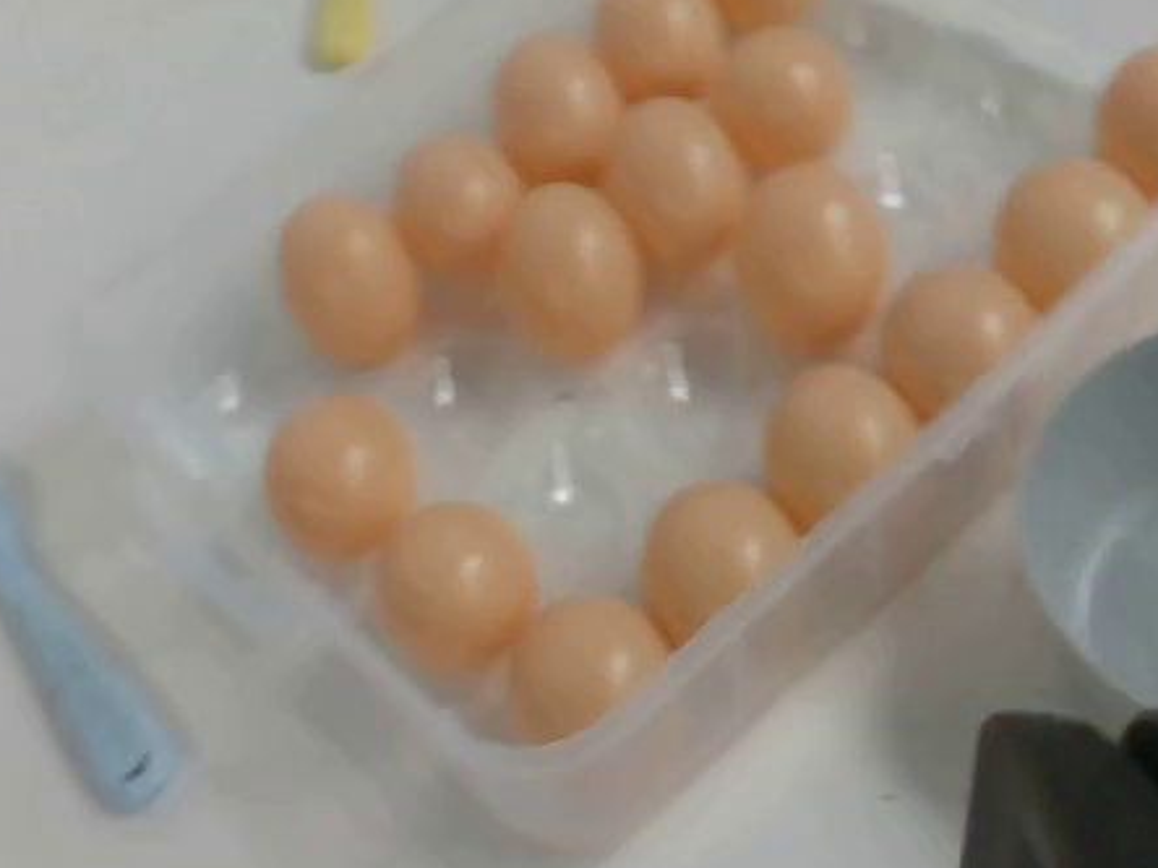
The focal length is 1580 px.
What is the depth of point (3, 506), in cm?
53.6
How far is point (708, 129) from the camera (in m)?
0.485
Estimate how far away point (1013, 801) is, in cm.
10.6
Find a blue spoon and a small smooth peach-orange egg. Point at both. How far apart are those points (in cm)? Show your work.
Blue spoon: at (121, 741), depth ≈ 46.6 cm
Small smooth peach-orange egg: at (348, 272), depth ≈ 47.1 cm
Offset in the image plane ≈ 15.3 cm
Depth offset = 47.1 - 46.6 = 0.5 cm
Total distance = √(offset in the image plane² + depth offset²) = √(15.3² + 0.5²) = 15.3 cm
